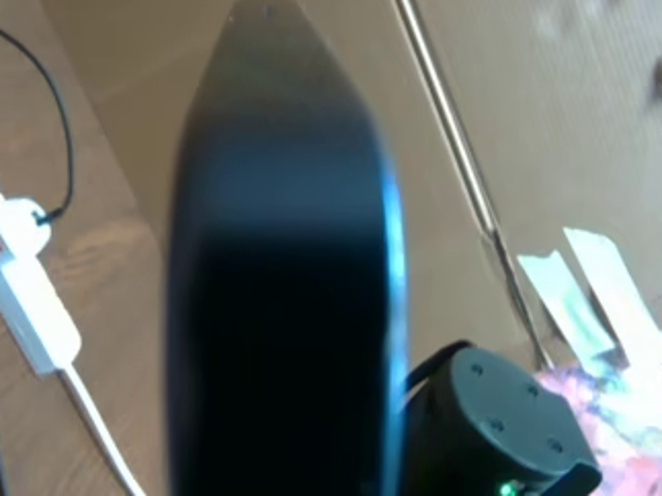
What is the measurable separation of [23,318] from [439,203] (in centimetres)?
56.7

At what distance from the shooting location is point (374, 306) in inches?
1.93

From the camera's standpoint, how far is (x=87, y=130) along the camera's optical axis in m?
0.86

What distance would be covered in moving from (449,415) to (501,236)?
28.18 inches

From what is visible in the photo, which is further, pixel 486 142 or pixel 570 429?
pixel 486 142

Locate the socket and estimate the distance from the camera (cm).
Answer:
(3, 259), 52.0 cm

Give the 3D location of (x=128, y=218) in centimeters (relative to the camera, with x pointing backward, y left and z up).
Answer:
(-88.7, 27.7, 4.1)

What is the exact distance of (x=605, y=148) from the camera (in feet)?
2.95

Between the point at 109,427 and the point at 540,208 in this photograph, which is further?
the point at 540,208

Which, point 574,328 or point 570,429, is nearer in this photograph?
point 570,429

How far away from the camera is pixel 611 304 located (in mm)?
951

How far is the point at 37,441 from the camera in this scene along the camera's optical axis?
532mm

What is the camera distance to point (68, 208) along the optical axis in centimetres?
73.3

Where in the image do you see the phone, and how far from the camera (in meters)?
[285,279], 0.048 meters

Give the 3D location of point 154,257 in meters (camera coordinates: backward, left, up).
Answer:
(-0.919, 0.249, -0.013)

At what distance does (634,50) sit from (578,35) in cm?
7.0

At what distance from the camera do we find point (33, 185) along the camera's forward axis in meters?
0.68

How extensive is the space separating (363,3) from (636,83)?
35.7 cm

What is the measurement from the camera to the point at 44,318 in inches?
22.33
